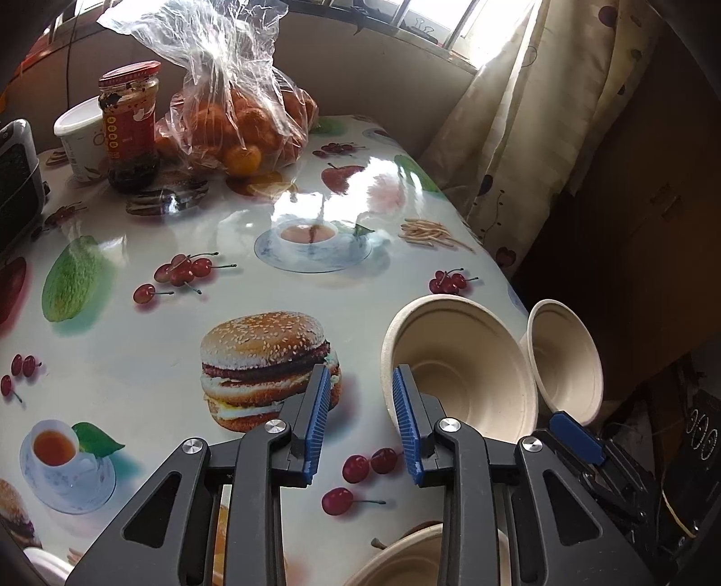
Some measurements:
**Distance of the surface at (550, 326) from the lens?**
9.5 inches

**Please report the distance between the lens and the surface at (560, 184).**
14.3 inches

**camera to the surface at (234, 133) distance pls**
8.8 inches

